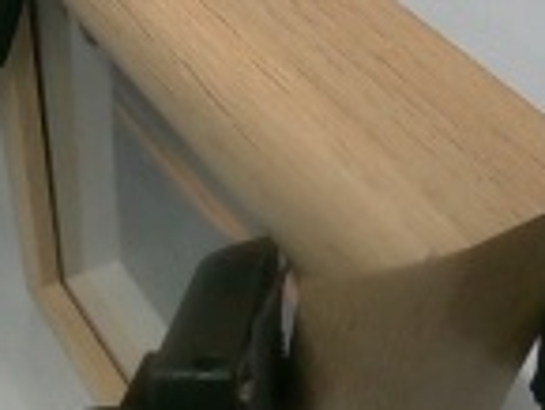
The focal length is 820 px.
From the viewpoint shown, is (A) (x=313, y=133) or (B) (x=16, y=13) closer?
(A) (x=313, y=133)

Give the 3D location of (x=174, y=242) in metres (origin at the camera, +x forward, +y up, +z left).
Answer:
(0.136, -0.006, 0.016)

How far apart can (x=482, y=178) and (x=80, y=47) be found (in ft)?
0.249

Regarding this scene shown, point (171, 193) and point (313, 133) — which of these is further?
point (171, 193)

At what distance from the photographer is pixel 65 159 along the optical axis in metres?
0.166

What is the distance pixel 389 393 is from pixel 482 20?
0.827 feet

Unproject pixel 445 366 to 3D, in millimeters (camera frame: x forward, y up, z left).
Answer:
(85, -17, -19)

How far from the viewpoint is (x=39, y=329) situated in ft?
0.705

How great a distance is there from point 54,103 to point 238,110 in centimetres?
7.8

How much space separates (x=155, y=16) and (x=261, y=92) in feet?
0.061

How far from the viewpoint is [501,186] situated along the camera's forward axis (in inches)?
3.15

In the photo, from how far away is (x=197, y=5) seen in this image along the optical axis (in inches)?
3.89

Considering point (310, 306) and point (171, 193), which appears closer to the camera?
point (310, 306)

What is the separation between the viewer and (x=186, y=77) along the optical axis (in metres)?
0.092

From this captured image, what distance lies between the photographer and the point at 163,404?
70 millimetres

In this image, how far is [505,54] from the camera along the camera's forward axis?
0.968 ft

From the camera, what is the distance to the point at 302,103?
0.087 meters

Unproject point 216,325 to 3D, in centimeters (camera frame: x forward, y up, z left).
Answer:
(7.7, -1.1, 0.5)

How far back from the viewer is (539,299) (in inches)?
3.55
